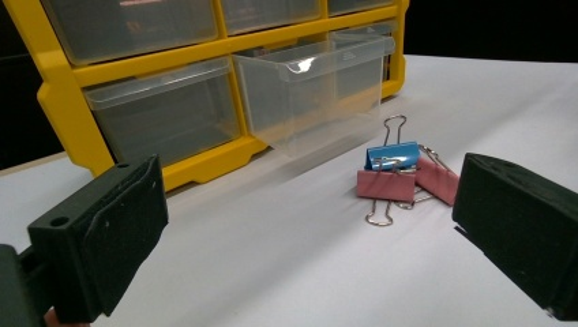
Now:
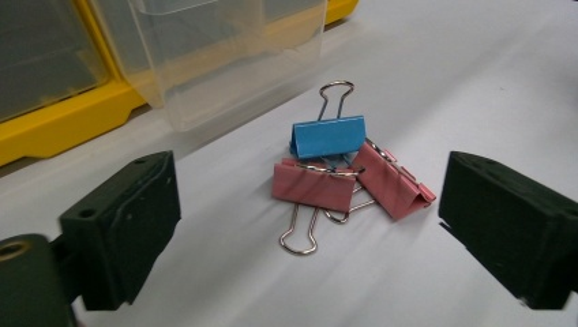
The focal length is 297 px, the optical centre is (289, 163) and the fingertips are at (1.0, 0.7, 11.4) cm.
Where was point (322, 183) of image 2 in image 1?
[391, 181]
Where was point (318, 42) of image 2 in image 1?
[377, 110]
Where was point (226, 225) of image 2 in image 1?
[324, 214]
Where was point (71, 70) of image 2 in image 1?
[215, 133]
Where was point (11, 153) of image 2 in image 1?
[184, 178]
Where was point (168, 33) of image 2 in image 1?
[295, 95]
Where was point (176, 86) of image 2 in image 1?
[294, 133]
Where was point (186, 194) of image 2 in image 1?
[292, 200]
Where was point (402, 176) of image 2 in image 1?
[450, 172]
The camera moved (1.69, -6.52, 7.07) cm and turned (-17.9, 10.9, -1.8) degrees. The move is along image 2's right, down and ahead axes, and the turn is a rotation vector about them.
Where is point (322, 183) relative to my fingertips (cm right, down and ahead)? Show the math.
Same point in image 1: (391, 181)
Lens distortion: small
With the camera's turn undone = (391, 181) rotated by (17.9, -10.9, 1.8) degrees = (333, 90)
Disparity in y = 90 - 183 = -93 px
Pixels from centre = 90 - 163 = -73 px
Depth = (focal length · move down - pixels from centre · move ahead) / disparity = (297 · (-6.52) - (-73) · 7.07) / (-93) = (-1936.44 - (-516.11)) / (-93) = -1420.33 / (-93) = 15.3 cm
Right of the camera = (x - centre x) · depth / focal length = (322 - 289) · 15.3 / 297 = 1.7 cm
Down from the camera = (y - centre y) · depth / focal length = (183 - 163) · 15.3 / 297 = 1.0 cm
Offset = (right, down, depth) - fingertips = (1.7, 1.0, 15.3) - (1.0, 0.7, 11.4) = (0.7, 0.3, 3.9) cm
Between the fingers? no
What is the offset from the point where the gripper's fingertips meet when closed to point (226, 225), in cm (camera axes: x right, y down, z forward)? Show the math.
Same point in image 1: (324, 214)
Lens distortion: small
With the camera's turn undone = (324, 214) rotated by (17.9, -10.9, 1.8) degrees = (267, 120)
Disparity in y = 120 - 225 = -105 px
Pixels from centre = 120 - 163 = -43 px
Depth = (focal length · move down - pixels from centre · move ahead) / disparity = (297 · (-6.52) - (-43) · 7.07) / (-105) = (-1936.44 - (-304.01)) / (-105) = -1632.43 / (-105) = 15.5 cm
Right of the camera = (x - centre x) · depth / focal length = (226 - 289) · 15.5 / 297 = -3.3 cm
Down from the camera = (y - centre y) · depth / focal length = (225 - 163) · 15.5 / 297 = 3.2 cm
Offset = (right, down, depth) - fingertips = (-3.3, 3.2, 15.5) - (1.0, 0.7, 11.4) = (-4.3, 2.5, 4.1) cm
Between the fingers? no
